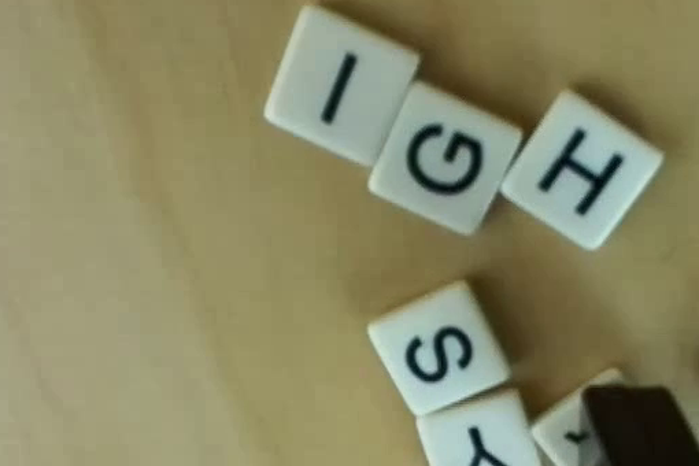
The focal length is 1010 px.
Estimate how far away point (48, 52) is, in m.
0.156
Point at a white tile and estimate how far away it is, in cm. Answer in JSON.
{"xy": [346, 71], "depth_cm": 15.1}
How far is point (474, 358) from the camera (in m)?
0.168
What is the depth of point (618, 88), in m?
0.155
